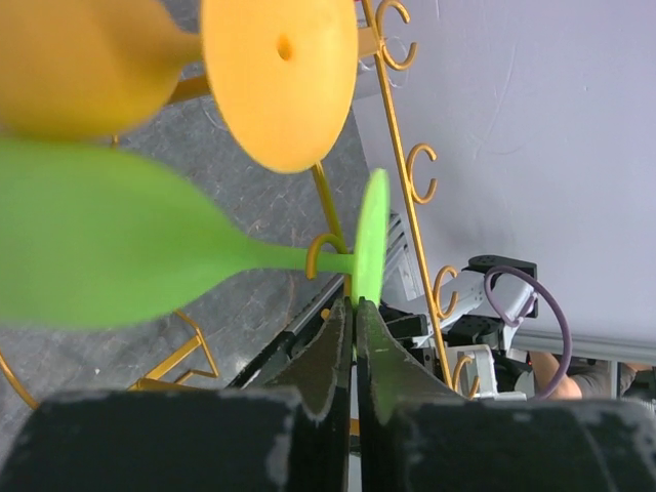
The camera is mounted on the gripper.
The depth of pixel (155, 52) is 17.7cm.
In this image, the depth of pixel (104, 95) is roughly 17.3cm.
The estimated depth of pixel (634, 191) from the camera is 66.3cm.
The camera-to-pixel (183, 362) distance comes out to 51.5cm.
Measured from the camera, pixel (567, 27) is 60.1cm away.
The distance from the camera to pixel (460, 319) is 57.8cm.
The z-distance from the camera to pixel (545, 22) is 61.1cm.
